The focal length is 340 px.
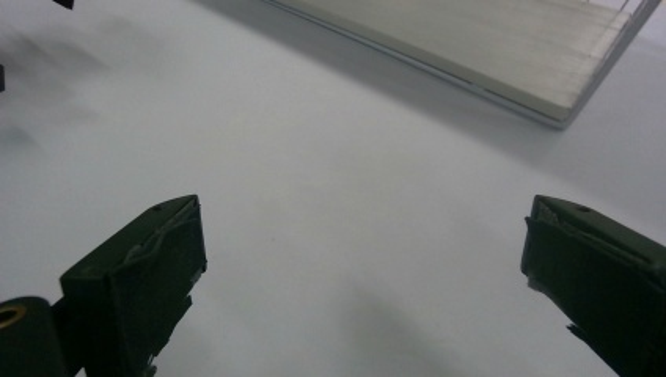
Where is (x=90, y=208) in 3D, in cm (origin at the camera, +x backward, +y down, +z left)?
(-18.5, 1.1, 13.2)

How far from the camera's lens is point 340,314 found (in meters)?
0.148

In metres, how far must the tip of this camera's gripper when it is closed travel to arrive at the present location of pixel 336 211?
0.068

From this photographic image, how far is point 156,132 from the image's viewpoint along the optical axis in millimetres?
218

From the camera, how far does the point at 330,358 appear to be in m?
0.138

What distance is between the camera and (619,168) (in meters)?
0.192

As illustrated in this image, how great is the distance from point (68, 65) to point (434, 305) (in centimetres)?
31.2

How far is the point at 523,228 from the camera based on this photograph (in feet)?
0.562

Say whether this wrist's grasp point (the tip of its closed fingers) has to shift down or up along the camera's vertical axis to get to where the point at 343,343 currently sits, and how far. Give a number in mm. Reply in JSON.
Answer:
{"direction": "down", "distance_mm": 58}

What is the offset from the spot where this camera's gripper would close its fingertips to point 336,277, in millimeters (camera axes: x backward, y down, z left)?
(-46, 35, 7)

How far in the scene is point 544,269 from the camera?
0.273 feet

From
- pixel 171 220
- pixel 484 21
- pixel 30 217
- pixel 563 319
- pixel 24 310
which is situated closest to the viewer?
pixel 24 310

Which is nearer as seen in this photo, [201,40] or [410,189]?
[410,189]

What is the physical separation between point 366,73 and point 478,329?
18.5 centimetres

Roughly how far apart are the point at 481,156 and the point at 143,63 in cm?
25.6

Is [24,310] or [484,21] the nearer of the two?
[24,310]

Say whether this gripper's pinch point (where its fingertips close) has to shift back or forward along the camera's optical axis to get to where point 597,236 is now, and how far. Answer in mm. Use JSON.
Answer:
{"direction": "back", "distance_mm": 41}

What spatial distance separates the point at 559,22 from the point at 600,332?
0.279 metres

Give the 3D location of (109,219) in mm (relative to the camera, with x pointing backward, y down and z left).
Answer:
(-180, 16, 118)

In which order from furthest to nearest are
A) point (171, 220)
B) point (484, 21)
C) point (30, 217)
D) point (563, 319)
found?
1. point (484, 21)
2. point (30, 217)
3. point (563, 319)
4. point (171, 220)

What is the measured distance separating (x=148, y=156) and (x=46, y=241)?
0.067 metres

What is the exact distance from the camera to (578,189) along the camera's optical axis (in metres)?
0.185

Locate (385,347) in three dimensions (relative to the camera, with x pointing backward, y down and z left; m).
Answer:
(-0.140, 0.066, -0.022)

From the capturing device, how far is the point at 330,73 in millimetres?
253

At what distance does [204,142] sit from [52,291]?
107 mm

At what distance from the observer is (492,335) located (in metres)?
0.142

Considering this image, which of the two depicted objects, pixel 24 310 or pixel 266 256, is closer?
pixel 24 310
